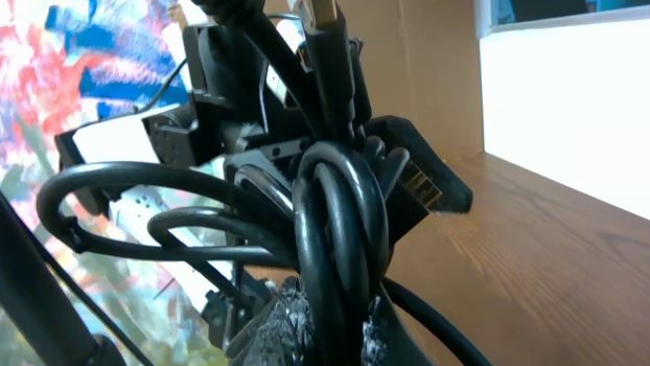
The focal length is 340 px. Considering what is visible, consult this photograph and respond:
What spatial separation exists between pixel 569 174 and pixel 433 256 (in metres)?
0.42

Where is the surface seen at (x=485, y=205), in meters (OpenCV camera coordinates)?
(0.387, 0.054, 0.818)

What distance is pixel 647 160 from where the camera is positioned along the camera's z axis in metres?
0.63

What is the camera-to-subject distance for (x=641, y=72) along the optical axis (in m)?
0.60

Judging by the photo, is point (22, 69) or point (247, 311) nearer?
point (247, 311)

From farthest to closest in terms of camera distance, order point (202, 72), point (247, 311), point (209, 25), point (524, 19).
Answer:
point (524, 19)
point (247, 311)
point (202, 72)
point (209, 25)

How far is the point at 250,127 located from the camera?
0.861 ft

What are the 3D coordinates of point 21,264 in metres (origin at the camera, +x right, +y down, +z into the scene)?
(-0.141, 0.038, 0.155)

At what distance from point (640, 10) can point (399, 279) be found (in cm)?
64.0

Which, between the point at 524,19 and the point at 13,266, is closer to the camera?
the point at 13,266

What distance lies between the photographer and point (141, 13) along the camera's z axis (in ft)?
2.55

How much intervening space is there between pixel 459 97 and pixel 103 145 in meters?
0.96

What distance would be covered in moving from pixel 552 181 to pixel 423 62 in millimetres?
462

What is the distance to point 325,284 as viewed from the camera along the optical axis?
0.269 ft

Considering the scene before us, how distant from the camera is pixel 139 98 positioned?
843 mm

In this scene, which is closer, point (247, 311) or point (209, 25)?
point (209, 25)

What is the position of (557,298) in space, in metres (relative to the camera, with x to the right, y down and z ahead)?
(0.368, 0.183, 0.534)

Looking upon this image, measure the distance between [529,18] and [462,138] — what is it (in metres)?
0.37

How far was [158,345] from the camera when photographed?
3.694 feet

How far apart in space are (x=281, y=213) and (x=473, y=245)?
646 millimetres

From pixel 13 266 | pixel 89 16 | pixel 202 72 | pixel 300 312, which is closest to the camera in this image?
pixel 300 312

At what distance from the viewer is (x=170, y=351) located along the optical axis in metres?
1.14

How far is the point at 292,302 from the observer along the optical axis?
85 millimetres
